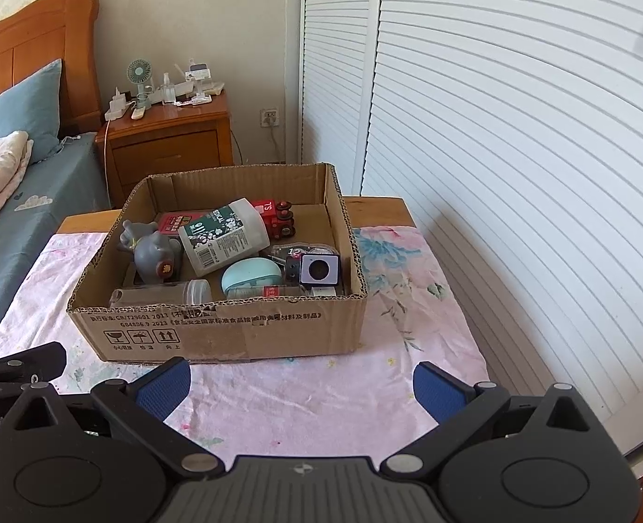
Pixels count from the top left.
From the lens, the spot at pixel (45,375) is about 12.0 cm away.
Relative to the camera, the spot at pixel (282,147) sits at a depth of 162.7 cm.
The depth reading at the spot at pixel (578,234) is 30.8 cm.
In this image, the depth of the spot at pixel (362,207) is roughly 50.2 cm.
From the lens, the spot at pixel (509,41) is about 32.8 cm away.
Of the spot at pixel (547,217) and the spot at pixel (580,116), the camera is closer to the spot at pixel (580,116).
